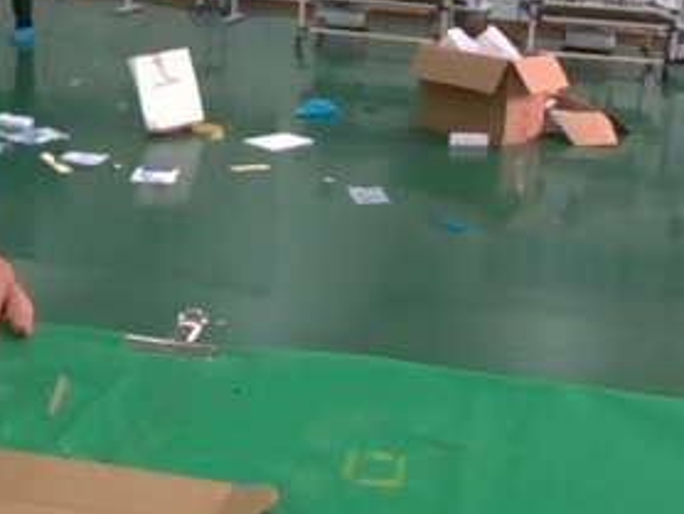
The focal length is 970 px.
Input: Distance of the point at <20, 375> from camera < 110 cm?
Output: yes
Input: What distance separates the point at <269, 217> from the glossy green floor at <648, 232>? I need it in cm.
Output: Just about 126.8 cm.
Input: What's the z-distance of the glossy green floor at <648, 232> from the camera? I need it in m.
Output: I'd say 3.180 m.
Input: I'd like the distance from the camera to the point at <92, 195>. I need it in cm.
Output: Looks like 331.5 cm.
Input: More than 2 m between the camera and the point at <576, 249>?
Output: yes
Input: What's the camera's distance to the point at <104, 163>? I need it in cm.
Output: Roughly 360.1 cm from the viewpoint.
